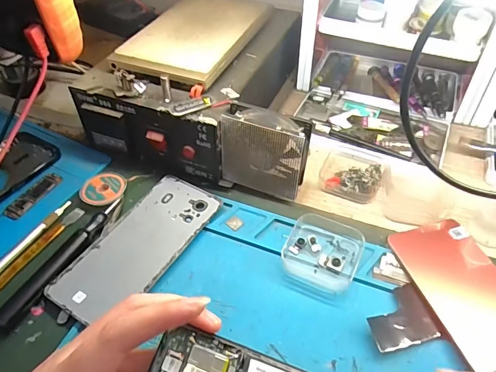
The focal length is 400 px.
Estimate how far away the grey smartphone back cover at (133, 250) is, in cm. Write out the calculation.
Opposite edges: (70, 314), (202, 189)
Real span ≈ 16.4 cm
Apparent span = √((202 − 70)² + (314 − 189)²) = 182 px
Depth = focal length × real span ÷ apparent span = 400 × 16.4 ÷ 182 = 36.0 cm
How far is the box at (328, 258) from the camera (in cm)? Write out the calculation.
Opposite edges: (285, 241), (357, 269)
Real span ≈ 6.8 cm
Apparent span = √((357 − 285)² + (269 − 241)²) = 77 px
Depth = focal length × real span ÷ apparent span = 400 × 6.8 ÷ 77 = 35.3 cm
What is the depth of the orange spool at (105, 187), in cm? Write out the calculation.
Opposite edges: (81, 200), (125, 178)
Real span ≈ 5.1 cm
Apparent span = √((125 − 81)² + (200 − 178)²) = 49 px
Depth = focal length × real span ÷ apparent span = 400 × 5.1 ÷ 49 = 41.6 cm
